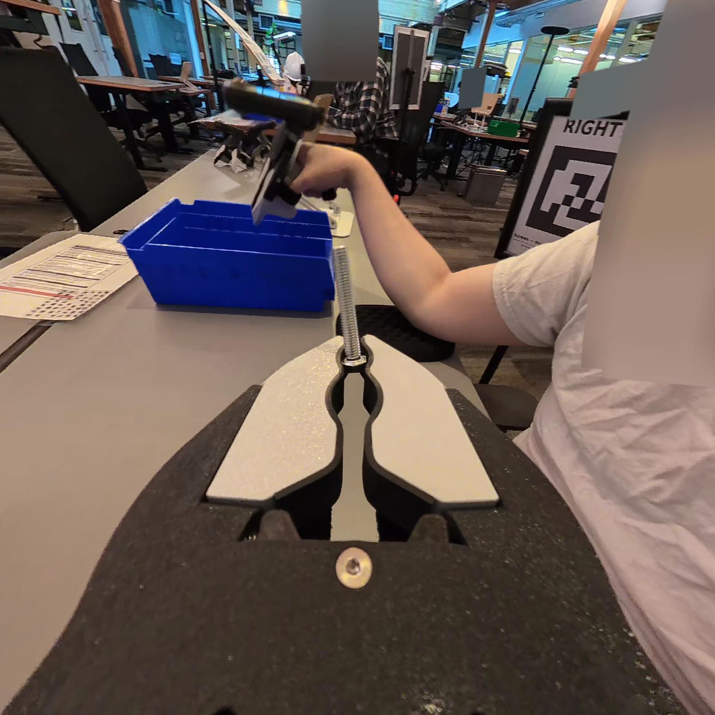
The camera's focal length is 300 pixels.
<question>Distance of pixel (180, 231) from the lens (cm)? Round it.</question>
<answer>57cm.</answer>
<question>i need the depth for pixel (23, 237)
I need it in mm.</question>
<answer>2037mm.</answer>
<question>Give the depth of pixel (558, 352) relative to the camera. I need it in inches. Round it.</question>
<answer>13in.</answer>
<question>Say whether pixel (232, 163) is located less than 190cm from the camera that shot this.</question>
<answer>Yep.</answer>
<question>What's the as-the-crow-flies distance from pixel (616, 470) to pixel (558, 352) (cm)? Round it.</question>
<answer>13cm.</answer>
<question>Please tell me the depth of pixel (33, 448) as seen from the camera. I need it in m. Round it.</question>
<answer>0.29m.</answer>
